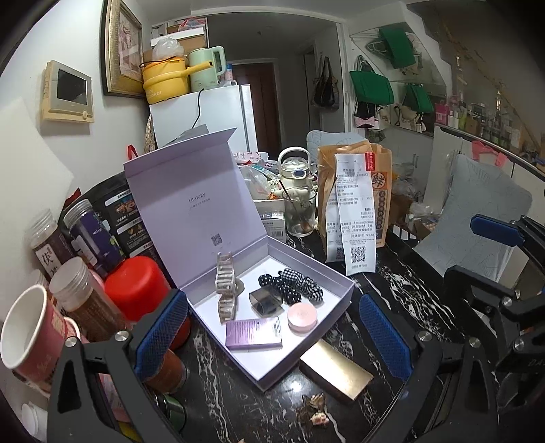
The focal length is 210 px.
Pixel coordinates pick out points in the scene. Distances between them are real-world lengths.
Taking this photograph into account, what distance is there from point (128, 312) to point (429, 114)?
297.4 cm

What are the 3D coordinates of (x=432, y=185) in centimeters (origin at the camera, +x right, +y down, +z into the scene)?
(138.9, -39.3, 138.8)

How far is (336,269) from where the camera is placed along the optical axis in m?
0.437

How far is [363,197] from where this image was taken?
391mm

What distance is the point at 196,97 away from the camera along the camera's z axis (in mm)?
804

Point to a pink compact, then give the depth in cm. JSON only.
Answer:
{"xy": [302, 317], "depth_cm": 31.9}

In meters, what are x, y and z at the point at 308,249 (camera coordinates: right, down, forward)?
(0.088, 0.045, 0.500)

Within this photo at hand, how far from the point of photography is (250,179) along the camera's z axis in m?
0.528

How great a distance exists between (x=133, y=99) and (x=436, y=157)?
2119mm

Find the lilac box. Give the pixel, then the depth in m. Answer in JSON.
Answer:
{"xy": [306, 344], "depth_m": 0.269}

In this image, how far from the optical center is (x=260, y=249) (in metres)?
0.461

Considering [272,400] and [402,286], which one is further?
[402,286]

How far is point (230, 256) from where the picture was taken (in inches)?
15.07

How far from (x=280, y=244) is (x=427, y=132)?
2.619 m

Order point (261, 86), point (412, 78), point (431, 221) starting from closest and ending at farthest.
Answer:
1. point (431, 221)
2. point (412, 78)
3. point (261, 86)

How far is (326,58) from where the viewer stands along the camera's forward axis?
65.62 inches

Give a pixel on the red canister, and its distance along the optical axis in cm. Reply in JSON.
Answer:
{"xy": [136, 286], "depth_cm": 23.0}

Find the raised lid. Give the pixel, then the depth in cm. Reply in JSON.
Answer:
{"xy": [191, 204], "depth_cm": 36.7}

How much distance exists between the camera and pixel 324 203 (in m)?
0.414

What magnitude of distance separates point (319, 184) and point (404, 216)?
1.571 m

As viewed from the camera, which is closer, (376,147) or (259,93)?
(376,147)

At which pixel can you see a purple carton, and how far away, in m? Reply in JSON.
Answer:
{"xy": [253, 334], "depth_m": 0.306}
